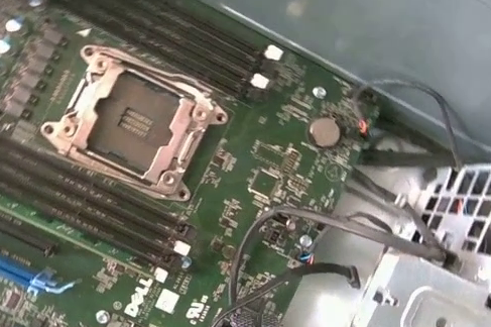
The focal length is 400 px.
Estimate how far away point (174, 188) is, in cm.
25.4
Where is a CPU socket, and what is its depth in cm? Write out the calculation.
Location: (135, 120)
Edge pixels: (76, 92), (194, 150)
Size in the image = √((194 − 76)² + (150 − 92)²) = 131 px
Physical size ≈ 8.3 cm
Depth = focal length × physical size ÷ size in the image = 400 × 8.3 ÷ 131 = 25.3 cm
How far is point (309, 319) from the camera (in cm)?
28.3
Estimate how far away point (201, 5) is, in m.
0.26
